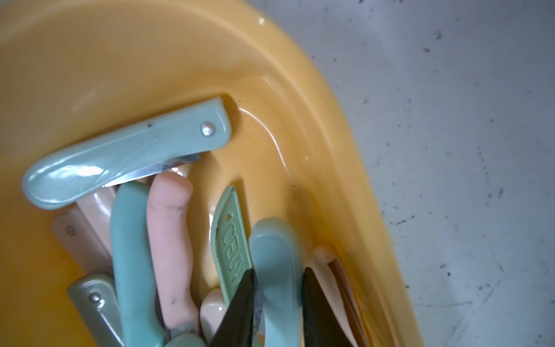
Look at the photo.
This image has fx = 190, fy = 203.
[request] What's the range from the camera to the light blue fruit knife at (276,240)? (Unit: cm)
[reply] About 8 centimeters.
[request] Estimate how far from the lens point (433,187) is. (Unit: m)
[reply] About 0.11 meters.
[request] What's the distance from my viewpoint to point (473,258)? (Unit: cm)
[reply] About 12 centimeters.
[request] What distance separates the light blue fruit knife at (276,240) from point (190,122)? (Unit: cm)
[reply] About 6 centimeters.
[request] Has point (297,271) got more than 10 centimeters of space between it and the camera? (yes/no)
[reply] No.
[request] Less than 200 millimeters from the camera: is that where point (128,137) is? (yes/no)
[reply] Yes.
